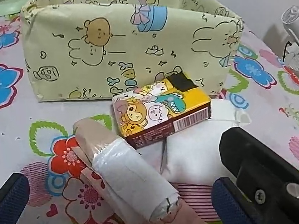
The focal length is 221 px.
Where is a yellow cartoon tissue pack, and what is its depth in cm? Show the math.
Position in the image: (161, 113)
Endpoints: (117, 126), (204, 91)
Size in pixels = √((204 - 117)² + (126 - 91)²) = 94 px
Actual size ≈ 7.7 cm
Depth = focal length × actual size / size in pixels = 221 × 7.7 / 94 = 18.1 cm
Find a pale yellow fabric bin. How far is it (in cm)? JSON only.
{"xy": [127, 52], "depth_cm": 17.6}
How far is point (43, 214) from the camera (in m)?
0.138
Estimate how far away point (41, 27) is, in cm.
15.0
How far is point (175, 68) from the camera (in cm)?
19.7
